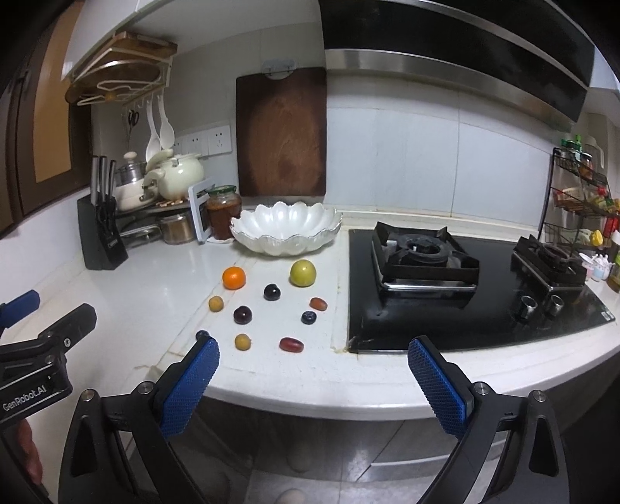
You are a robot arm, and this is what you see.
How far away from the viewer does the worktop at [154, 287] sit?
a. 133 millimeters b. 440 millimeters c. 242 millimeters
b
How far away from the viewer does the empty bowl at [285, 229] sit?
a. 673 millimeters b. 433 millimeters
a
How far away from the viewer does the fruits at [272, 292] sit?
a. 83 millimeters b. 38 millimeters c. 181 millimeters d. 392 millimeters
d
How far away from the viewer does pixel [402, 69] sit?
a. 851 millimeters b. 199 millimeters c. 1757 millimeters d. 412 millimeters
d
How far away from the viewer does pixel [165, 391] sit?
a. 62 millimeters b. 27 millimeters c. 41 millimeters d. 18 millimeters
a
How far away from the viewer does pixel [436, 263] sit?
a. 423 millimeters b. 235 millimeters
a
